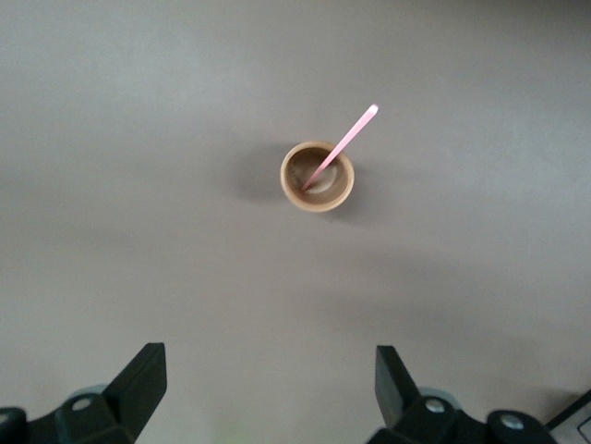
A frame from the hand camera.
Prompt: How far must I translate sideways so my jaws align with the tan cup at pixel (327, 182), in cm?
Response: Probably 5.5 cm right.

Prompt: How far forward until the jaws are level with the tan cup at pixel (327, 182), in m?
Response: 0.344 m in the pointing direction.

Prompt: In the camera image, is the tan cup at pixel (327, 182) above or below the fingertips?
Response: The tan cup at pixel (327, 182) appears above the fingertips in the camera image.

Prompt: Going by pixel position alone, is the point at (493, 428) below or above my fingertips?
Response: The point at (493, 428) appears below the fingertips in the camera image.

